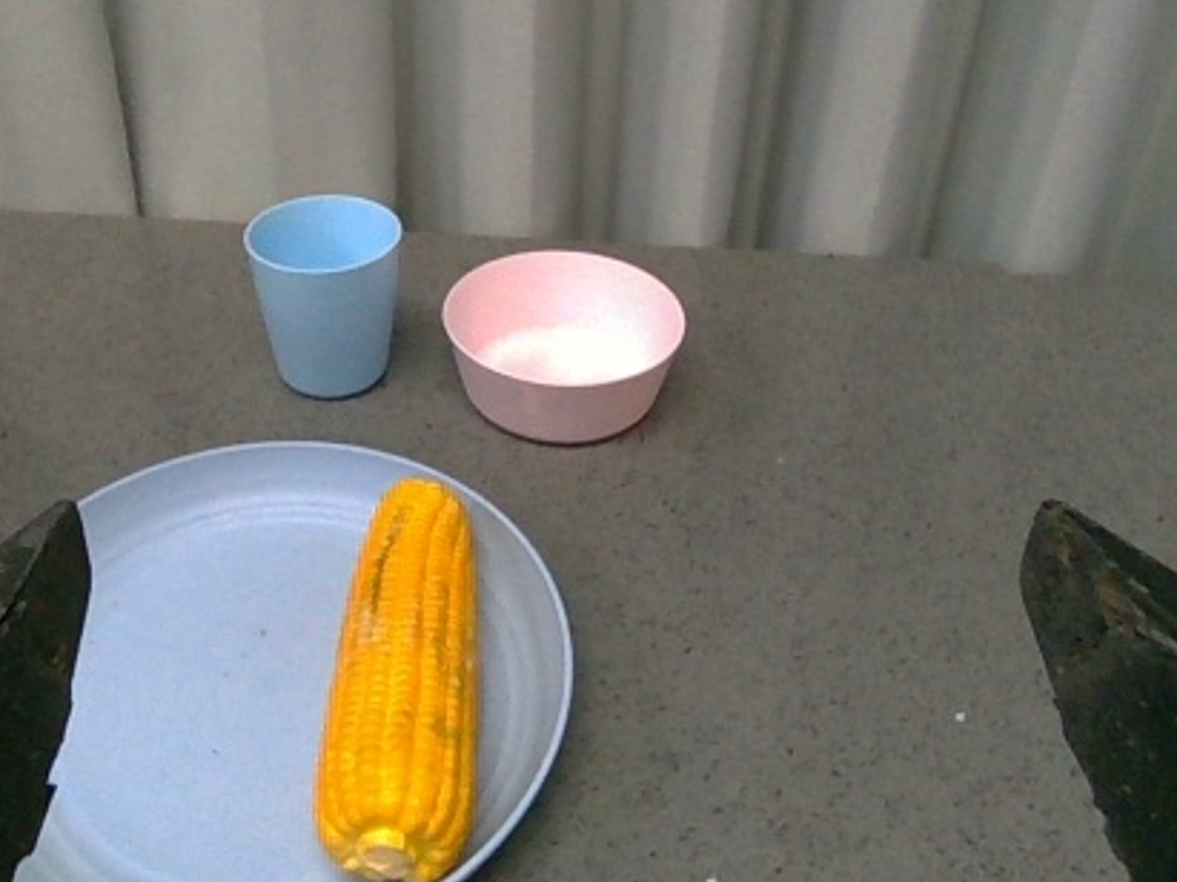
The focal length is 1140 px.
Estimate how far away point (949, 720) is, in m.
0.406
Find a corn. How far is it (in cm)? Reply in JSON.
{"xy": [396, 768], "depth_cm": 34.0}
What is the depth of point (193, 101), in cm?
71.0
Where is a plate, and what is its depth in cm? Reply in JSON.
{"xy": [181, 840], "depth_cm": 36.4}
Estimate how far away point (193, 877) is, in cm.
35.3
